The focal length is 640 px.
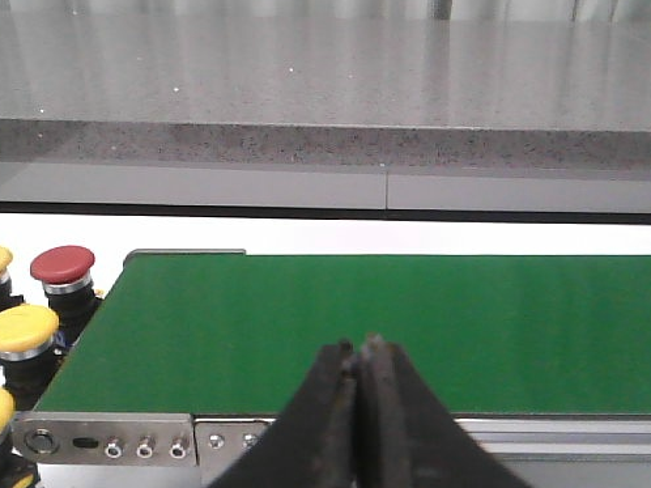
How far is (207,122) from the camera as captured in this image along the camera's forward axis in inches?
23.19

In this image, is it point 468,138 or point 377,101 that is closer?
point 468,138

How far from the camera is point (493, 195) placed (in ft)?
2.000

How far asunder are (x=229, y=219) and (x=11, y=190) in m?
0.216

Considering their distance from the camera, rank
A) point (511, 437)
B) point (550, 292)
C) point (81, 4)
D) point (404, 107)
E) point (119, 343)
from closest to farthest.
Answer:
point (511, 437) < point (119, 343) < point (550, 292) < point (404, 107) < point (81, 4)

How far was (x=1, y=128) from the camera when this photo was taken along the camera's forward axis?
0.610 m

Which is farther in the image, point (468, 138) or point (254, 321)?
point (468, 138)

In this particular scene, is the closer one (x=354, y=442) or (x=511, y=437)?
(x=354, y=442)

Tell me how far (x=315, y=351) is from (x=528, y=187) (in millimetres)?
351

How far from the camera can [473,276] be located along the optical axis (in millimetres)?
396

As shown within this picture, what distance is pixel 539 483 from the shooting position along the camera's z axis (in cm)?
34.0

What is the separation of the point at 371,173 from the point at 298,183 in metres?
0.072

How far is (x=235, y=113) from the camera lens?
61.1 centimetres

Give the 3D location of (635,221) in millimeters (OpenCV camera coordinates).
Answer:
(299, -21, 607)

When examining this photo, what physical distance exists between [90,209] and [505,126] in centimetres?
40.7

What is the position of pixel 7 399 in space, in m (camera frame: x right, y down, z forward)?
(-0.144, 0.071, 0.302)

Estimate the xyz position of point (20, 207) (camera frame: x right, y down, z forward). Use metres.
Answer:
(-0.301, -0.036, 0.655)

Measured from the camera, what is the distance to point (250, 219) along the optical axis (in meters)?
0.628

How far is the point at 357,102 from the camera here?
0.637 meters

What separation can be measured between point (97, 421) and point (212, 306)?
9.9cm

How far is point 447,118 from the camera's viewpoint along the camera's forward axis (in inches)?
23.26

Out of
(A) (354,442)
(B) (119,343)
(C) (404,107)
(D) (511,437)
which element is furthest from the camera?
(C) (404,107)
